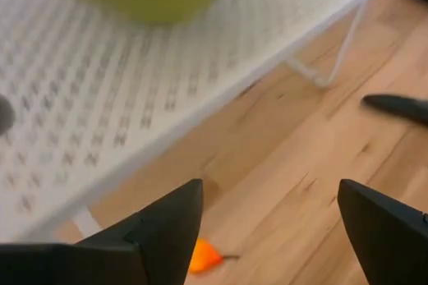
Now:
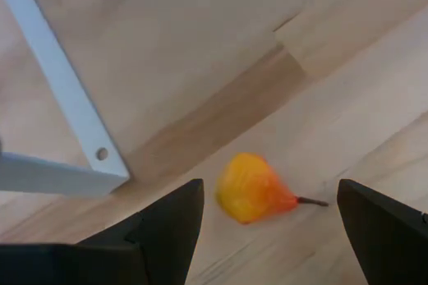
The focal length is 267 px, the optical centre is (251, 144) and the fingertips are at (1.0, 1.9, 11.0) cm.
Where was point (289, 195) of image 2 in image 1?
[218, 255]
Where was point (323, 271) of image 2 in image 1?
out of view
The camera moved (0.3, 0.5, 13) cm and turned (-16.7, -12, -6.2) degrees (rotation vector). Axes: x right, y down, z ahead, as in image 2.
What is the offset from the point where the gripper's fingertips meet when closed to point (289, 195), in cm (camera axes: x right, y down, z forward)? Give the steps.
In image 1: (218, 255)
Lens distortion: small, but the parallax is too slight for a reliable depth
Depth by eye ≈ 12.4 cm
Right of the camera = (x - centre x) × depth / focal length = (289 - 251) × 12.4 / 267 = 1.8 cm
Down from the camera = (y - centre y) × depth / focal length = (195 - 144) × 12.4 / 267 = 2.4 cm
Offset = (right, down, depth) - fingertips = (1.8, 2.4, 12.4) - (1.0, 1.9, 11.0) = (0.8, 0.5, 1.4) cm
If I closed now, would that point be between the fingertips? maybe
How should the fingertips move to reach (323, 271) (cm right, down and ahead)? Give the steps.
In image 1: out of view, so can't triangulate
Depth by eye ≈ 11.8 cm
Right of the camera = (x - centre x) × depth / focal length = (323 - 251) × 11.8 / 267 = 3.2 cm
Down from the camera = (y - centre y) × depth / focal length = (271 - 144) × 11.8 / 267 = 5.6 cm
Offset = (right, down, depth) - fingertips = (3.2, 5.6, 11.8) - (1.0, 1.9, 11.0) = (2.2, 3.7, 0.8) cm
If I closed now, would that point be between the fingertips? no
